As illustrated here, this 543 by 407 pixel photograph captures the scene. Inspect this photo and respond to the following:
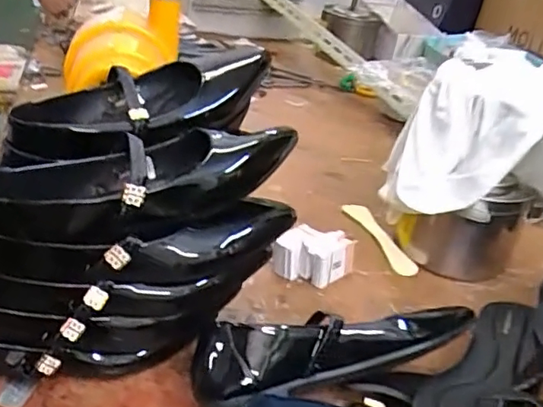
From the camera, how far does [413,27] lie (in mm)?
1344

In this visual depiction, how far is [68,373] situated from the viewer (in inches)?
17.14

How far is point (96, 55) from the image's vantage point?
1.837 feet

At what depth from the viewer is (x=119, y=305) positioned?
16.41 inches

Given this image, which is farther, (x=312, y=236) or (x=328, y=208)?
(x=328, y=208)

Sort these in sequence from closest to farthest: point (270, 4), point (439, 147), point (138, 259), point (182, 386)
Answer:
point (138, 259) → point (182, 386) → point (439, 147) → point (270, 4)

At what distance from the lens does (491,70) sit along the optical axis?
1.932ft

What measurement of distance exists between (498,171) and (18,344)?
1.428ft

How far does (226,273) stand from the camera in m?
0.429

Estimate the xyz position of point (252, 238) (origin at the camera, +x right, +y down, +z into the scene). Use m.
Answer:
(-0.015, 0.027, 0.430)

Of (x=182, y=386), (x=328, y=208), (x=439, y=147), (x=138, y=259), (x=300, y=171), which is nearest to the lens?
(x=138, y=259)

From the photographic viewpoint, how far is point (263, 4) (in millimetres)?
1269

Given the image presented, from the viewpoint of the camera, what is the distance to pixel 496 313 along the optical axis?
0.526 meters

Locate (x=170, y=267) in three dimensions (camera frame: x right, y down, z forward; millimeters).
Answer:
(-76, 48, 414)

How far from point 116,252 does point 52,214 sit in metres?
0.060

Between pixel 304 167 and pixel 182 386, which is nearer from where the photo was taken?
pixel 182 386

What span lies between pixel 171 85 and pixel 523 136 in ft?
1.077

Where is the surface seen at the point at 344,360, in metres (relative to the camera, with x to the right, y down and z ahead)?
(0.057, 0.122, 0.430)

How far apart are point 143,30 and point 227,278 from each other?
346 mm

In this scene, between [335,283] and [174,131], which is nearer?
[174,131]

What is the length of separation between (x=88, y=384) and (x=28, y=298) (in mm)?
92

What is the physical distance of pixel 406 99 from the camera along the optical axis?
36.86 inches

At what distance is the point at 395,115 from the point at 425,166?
0.443 metres
